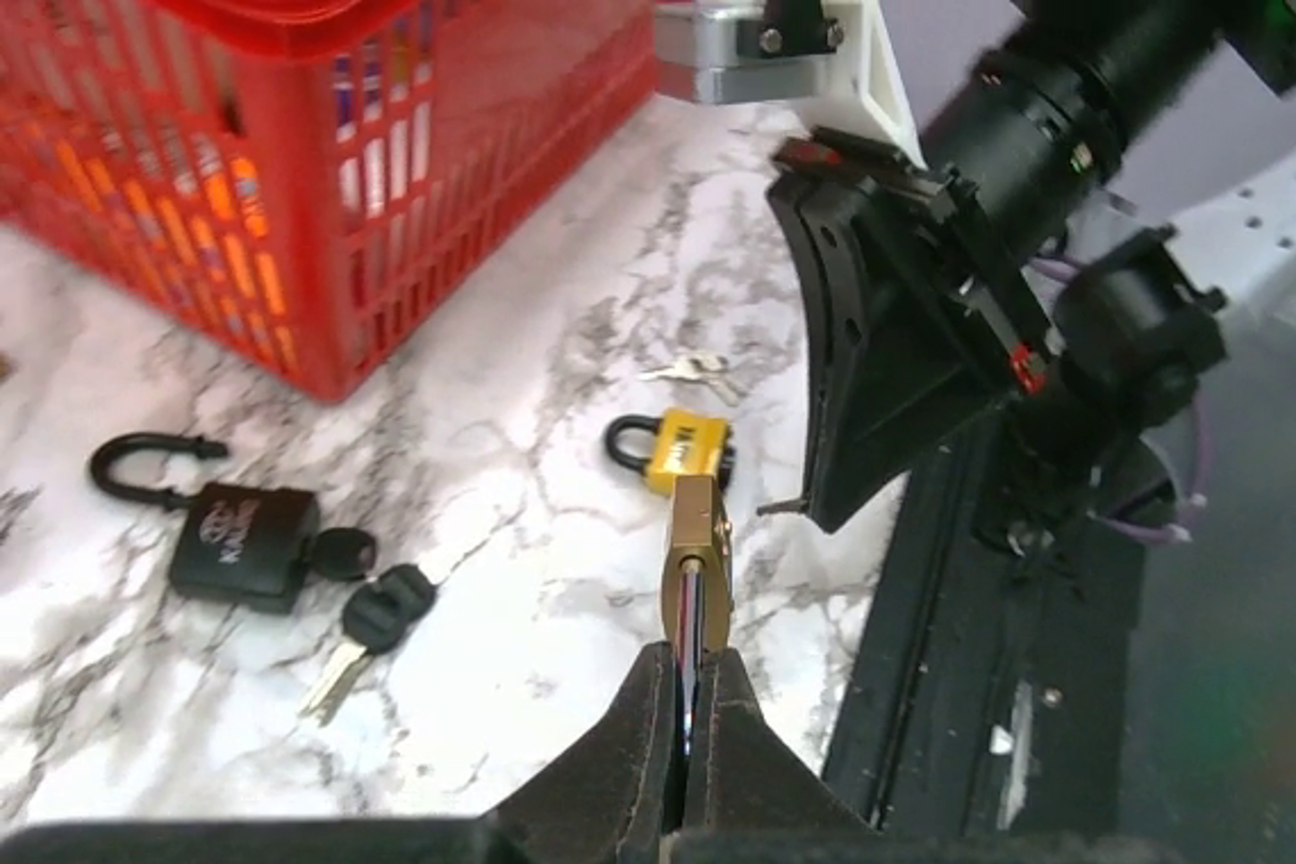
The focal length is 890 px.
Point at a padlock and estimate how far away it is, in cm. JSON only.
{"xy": [694, 444], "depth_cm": 46.9}
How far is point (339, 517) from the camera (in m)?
0.423
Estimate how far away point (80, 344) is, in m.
0.427
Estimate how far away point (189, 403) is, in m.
0.428
